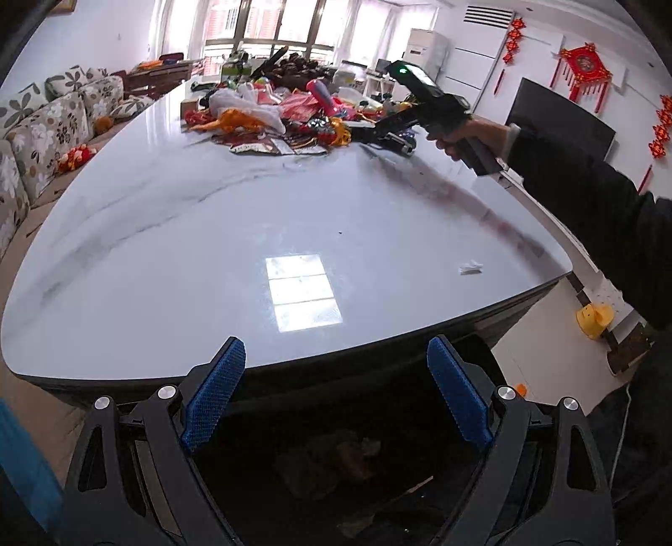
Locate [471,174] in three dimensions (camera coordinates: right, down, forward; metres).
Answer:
(0.242, -0.185, 0.408)

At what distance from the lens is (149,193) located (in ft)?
0.606

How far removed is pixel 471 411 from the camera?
69mm

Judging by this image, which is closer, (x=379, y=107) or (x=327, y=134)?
(x=327, y=134)

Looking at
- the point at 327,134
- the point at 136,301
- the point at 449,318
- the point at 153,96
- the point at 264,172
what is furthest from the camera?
the point at 153,96

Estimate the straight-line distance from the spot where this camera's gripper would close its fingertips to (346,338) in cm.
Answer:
0.9

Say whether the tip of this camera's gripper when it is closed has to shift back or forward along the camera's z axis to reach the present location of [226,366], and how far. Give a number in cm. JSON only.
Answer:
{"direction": "back", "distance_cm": 4.0}

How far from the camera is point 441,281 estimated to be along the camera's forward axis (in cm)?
18.7

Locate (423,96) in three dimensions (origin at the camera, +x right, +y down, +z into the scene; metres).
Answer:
(0.113, -0.239, 0.273)

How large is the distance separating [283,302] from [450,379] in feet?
0.315

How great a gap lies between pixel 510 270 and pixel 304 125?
0.323 metres

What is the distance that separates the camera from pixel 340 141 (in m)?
0.338

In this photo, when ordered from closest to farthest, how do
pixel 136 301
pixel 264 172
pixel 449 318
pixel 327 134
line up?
pixel 136 301, pixel 449 318, pixel 264 172, pixel 327 134

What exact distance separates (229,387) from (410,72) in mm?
388

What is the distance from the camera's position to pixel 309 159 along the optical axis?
11.00 inches

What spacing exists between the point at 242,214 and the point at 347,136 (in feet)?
0.785

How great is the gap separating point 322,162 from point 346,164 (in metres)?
0.030

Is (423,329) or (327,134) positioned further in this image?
(327,134)

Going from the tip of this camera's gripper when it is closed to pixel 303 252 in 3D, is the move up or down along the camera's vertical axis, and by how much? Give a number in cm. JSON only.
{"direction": "up", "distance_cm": 5.1}

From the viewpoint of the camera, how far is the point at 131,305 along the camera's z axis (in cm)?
11.5

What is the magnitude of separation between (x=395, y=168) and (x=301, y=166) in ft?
0.423

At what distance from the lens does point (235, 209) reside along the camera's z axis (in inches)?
7.50

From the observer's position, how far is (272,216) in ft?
0.637

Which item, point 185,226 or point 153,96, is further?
point 153,96

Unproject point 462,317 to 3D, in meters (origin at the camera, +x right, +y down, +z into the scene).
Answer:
(0.087, 0.030, 0.168)

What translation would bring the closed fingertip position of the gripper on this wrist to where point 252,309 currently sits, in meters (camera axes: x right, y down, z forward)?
(-0.047, -0.016, 0.006)

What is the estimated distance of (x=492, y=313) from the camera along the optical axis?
188 mm
